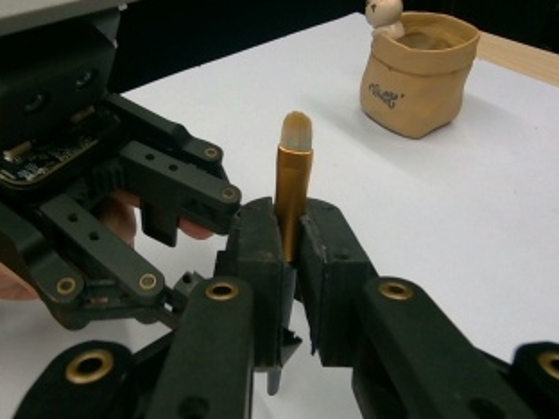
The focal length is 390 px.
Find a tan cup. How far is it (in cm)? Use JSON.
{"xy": [420, 65], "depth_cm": 28.0}
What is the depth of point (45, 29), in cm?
13.3
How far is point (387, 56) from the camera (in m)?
0.297
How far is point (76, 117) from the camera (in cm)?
15.5
